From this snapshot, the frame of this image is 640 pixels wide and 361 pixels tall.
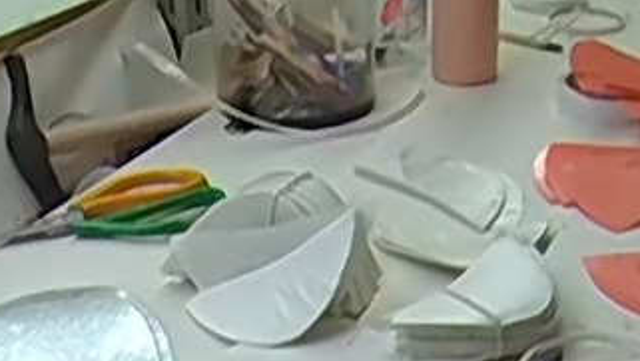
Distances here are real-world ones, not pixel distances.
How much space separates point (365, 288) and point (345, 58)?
0.360 meters

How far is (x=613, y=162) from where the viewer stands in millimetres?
921

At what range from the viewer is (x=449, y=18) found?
3.747 feet

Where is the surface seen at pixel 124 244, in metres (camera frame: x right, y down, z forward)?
(-0.132, 0.043, 0.830)

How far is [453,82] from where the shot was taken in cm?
115.8

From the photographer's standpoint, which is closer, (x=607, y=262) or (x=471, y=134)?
(x=607, y=262)

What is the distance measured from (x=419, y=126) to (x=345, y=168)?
0.089 m

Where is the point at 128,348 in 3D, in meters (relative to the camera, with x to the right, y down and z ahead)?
(-0.115, 0.101, 0.739)

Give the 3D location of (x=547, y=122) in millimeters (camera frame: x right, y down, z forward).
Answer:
(201, -51, 1059)

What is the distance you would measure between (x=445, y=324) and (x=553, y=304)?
71 mm

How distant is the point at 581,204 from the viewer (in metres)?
0.891

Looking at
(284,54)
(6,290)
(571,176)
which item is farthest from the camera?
(284,54)

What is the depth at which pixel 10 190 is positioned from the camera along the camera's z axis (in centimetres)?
96.9

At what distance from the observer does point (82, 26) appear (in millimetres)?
1055

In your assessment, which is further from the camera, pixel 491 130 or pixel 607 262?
pixel 491 130

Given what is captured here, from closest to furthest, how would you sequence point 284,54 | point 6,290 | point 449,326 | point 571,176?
1. point 449,326
2. point 6,290
3. point 571,176
4. point 284,54

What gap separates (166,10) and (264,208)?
42.6cm

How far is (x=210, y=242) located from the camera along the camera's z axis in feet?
2.580

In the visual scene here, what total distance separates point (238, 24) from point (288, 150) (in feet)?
0.419

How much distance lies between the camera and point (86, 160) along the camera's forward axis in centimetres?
104.0

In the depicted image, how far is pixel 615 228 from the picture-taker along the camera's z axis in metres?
0.873

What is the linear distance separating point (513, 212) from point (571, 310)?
152 millimetres
